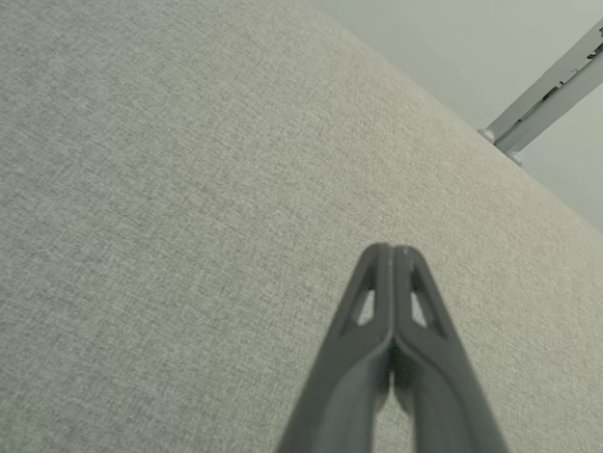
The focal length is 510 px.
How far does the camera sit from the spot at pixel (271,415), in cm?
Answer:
about 19.3 cm
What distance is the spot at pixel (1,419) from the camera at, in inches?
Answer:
about 6.2 in
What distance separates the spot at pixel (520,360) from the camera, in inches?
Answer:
about 10.9 in
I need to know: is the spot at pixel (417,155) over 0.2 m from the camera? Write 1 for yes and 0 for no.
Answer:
1
